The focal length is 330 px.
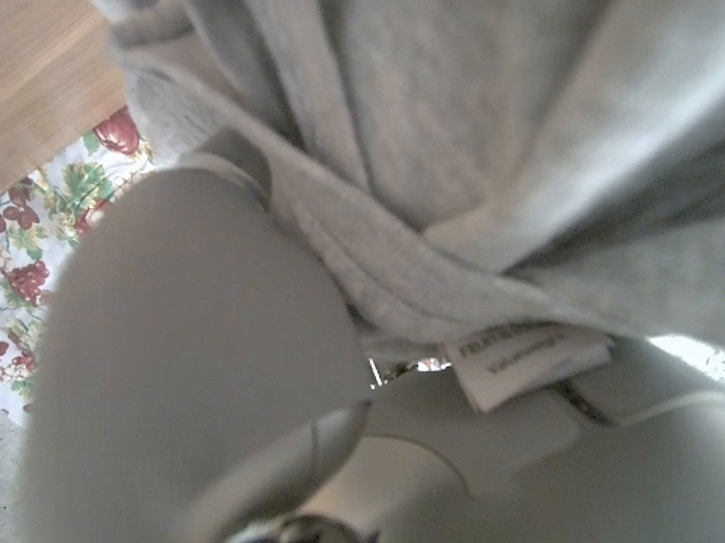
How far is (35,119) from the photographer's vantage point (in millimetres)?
382

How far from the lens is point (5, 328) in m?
0.617

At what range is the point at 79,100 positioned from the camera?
0.395 meters

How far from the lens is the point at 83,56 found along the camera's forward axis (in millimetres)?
331

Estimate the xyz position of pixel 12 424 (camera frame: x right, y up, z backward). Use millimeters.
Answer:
(-675, -274, -651)

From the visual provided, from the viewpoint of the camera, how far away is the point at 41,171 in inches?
19.81

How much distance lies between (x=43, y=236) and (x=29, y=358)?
0.780 ft

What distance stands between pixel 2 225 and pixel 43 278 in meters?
0.092

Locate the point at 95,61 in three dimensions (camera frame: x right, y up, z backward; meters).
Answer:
(-0.264, 0.191, -0.348)

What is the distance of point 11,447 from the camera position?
0.634 m

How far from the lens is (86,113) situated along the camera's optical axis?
1.425 feet

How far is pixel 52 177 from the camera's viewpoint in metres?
0.516

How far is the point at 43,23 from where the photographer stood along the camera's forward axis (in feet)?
0.880

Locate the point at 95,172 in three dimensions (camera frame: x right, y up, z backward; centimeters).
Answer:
(-39.5, 13.3, -51.3)
